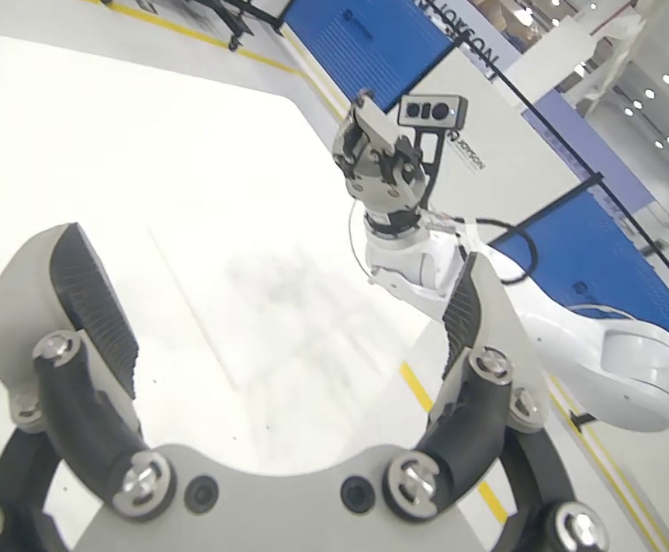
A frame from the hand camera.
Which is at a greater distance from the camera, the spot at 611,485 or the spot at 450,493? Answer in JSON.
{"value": "spot at 611,485"}
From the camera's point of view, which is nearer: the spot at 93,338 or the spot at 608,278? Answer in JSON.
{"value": "spot at 93,338"}
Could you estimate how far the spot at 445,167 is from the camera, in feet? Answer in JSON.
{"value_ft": 10.5}
